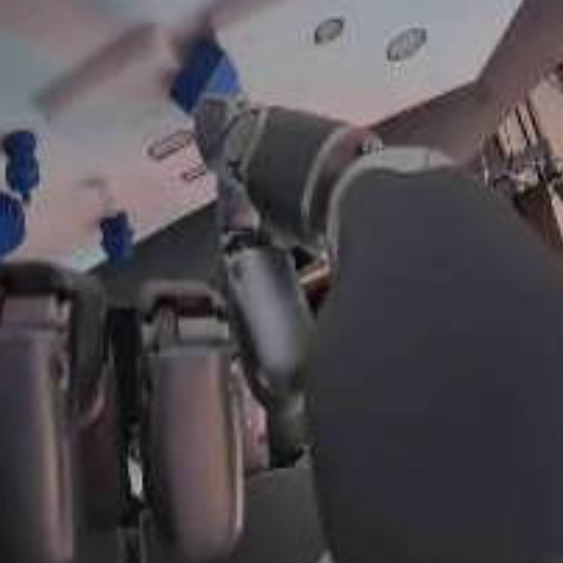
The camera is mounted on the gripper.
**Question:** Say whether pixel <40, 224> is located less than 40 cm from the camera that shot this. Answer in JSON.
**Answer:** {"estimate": true}

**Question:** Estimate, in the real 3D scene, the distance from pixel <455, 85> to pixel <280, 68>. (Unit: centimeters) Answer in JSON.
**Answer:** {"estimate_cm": 16.3}

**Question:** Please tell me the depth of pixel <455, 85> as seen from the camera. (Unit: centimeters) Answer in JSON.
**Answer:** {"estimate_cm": 24.0}

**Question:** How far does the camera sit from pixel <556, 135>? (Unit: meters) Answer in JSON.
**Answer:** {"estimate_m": 1.960}

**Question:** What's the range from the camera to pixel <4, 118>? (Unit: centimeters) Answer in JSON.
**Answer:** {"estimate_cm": 11.6}

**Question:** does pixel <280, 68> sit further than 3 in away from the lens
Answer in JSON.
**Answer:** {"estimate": true}

